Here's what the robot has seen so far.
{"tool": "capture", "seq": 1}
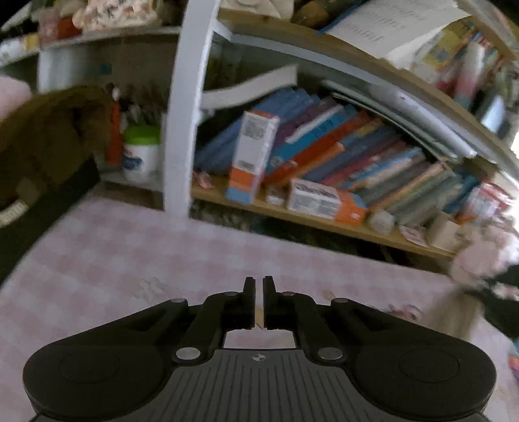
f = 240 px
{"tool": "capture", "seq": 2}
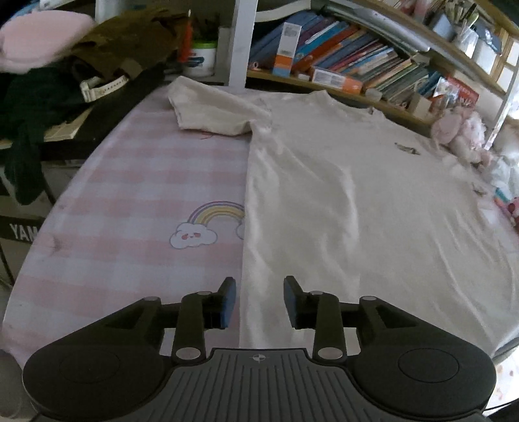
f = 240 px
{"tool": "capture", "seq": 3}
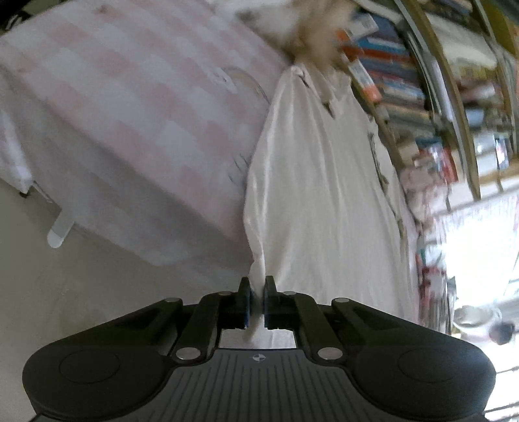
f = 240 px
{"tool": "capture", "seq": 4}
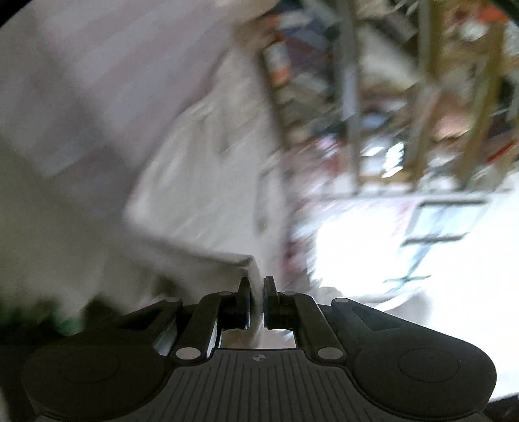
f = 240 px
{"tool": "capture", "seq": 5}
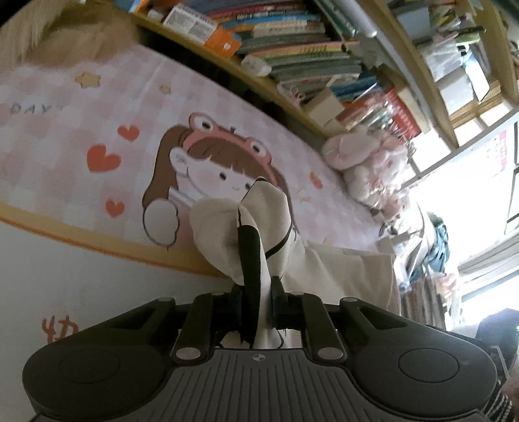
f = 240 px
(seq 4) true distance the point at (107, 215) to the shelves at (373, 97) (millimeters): 829
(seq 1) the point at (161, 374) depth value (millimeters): 47
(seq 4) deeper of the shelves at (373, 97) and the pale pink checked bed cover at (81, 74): shelves
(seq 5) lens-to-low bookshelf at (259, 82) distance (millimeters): 391
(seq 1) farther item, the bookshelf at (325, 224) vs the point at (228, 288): bookshelf at (325, 224)
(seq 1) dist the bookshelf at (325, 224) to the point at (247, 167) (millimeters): 158
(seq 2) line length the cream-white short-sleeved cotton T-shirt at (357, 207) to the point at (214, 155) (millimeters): 182
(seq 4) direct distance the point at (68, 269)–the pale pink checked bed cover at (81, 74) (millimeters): 140
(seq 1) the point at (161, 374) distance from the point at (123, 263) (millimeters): 283
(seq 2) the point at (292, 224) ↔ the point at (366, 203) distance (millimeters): 112
